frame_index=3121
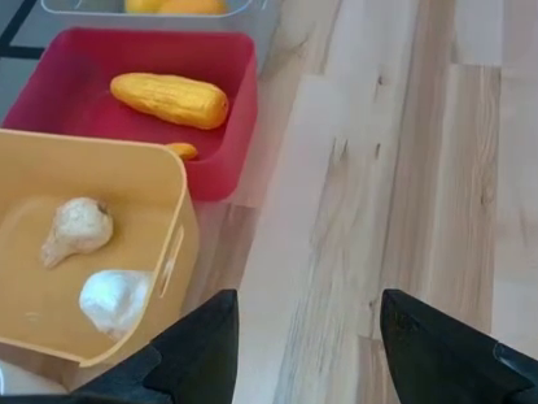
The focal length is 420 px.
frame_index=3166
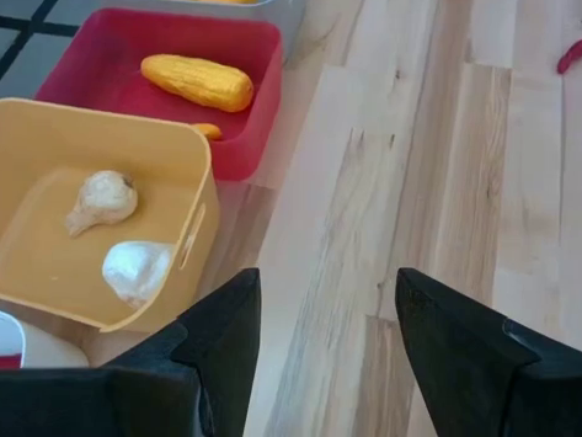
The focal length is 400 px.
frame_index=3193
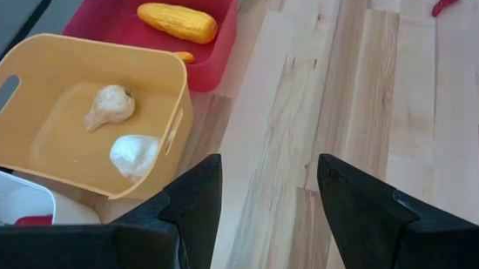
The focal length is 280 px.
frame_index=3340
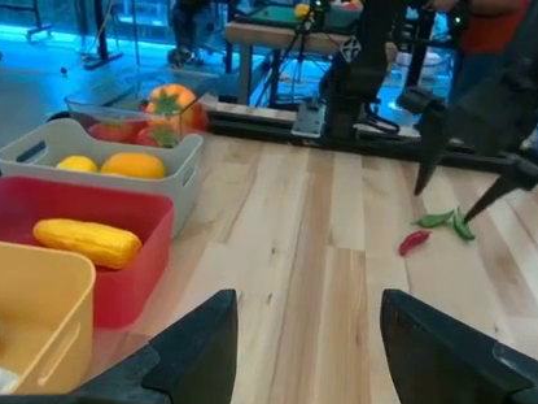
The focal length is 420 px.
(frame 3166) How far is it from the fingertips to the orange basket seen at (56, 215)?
That's about 31.8 centimetres.
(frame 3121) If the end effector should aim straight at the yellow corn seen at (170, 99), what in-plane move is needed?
About 9.7 centimetres left and 4.4 centimetres up.
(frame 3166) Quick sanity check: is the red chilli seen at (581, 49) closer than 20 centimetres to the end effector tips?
no
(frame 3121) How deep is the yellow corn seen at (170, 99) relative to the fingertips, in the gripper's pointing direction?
The yellow corn seen at (170, 99) is 27.8 centimetres ahead.
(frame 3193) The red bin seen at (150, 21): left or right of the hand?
My answer: left.
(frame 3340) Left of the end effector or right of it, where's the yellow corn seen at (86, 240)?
For the yellow corn seen at (86, 240), it's left.
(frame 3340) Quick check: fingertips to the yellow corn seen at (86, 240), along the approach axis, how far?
Close to 27.7 centimetres.
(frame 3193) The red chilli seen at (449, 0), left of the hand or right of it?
Right, that's it.
